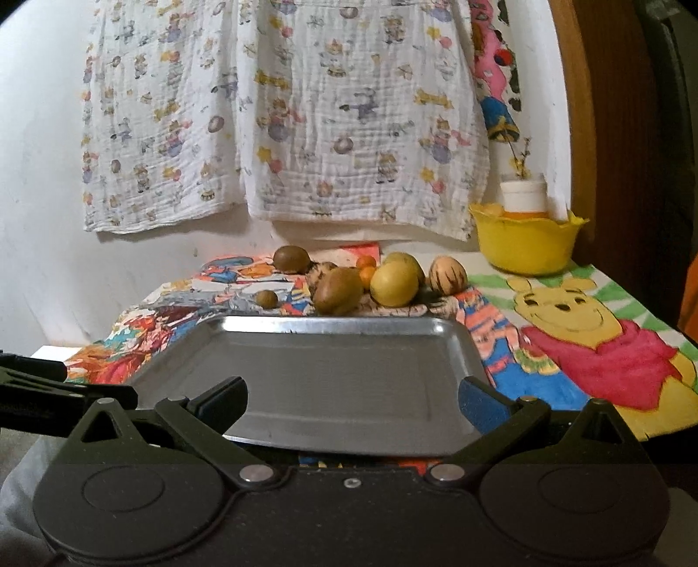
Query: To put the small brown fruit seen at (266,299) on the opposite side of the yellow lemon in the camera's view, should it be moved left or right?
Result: right
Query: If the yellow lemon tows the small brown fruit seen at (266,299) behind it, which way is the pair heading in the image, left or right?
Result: right
